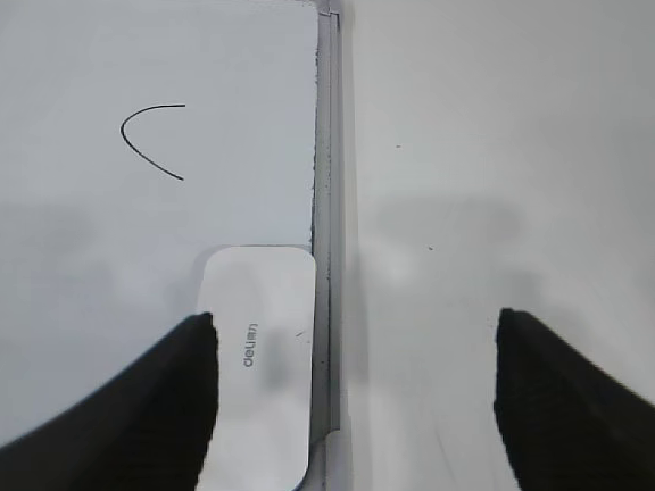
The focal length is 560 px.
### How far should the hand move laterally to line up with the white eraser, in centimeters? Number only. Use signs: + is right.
-4.8

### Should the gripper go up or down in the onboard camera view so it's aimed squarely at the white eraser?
down

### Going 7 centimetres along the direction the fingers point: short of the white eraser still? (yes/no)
yes

